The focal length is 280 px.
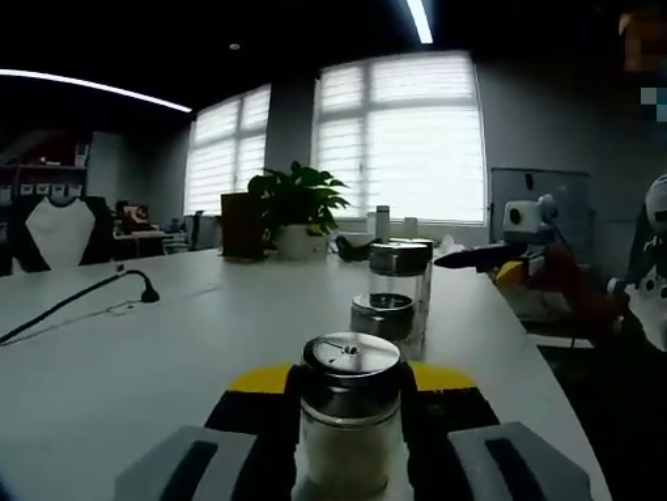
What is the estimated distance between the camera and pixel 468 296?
1.668 ft

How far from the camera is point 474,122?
2.037m

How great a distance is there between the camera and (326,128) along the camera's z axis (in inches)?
106.58

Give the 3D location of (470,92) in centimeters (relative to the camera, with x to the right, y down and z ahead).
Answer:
(124.2, -146.8, 201.4)

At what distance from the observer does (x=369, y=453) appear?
102 mm

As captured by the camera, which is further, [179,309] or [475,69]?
[475,69]

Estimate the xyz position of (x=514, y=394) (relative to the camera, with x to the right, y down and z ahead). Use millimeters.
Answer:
(153, 127, 176)

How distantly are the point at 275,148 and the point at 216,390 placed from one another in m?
3.101

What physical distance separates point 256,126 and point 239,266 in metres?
2.884

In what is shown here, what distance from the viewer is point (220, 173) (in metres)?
3.458

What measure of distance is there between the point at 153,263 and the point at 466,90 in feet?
8.804

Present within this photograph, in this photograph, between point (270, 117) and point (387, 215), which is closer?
point (387, 215)

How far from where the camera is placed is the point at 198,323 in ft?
1.136

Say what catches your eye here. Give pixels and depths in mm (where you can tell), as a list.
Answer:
- white worktop (122, 365)
- small seasoning bottle (349, 415): 99 mm

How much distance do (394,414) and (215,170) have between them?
397.4cm

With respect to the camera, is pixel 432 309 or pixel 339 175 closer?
pixel 432 309

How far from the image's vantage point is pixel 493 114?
190.2 cm

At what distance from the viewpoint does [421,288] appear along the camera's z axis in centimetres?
24.7
